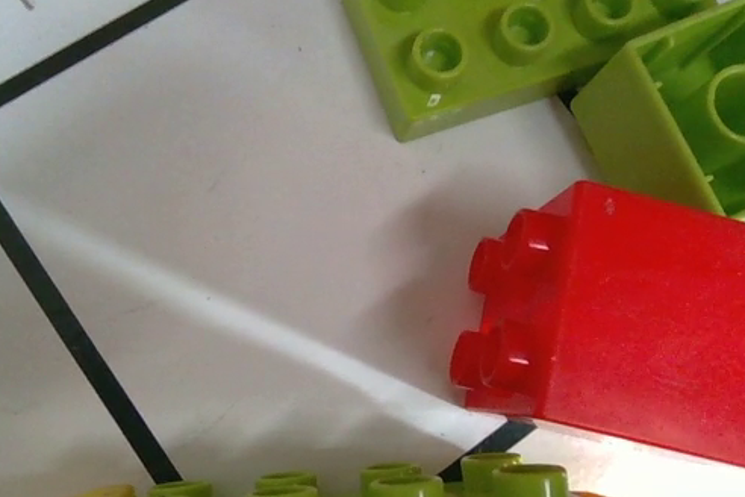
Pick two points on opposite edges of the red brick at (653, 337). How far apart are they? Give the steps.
Real size ~ 3.1 cm
Edge pixels: (631, 440), (682, 206)
Apparent size = sqrt((682 - 631)**2 + (440 - 206)**2) = 239 px
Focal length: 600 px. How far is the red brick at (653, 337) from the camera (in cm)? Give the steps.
Distance = focal length * real size / apparent size = 600 * 3.1 / 239 = 7.8 cm
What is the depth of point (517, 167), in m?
0.111
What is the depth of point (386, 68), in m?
0.103
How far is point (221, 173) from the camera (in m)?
0.106
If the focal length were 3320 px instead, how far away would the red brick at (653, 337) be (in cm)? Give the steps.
Distance = focal length * real size / apparent size = 3320 * 3.1 / 239 = 43.1 cm
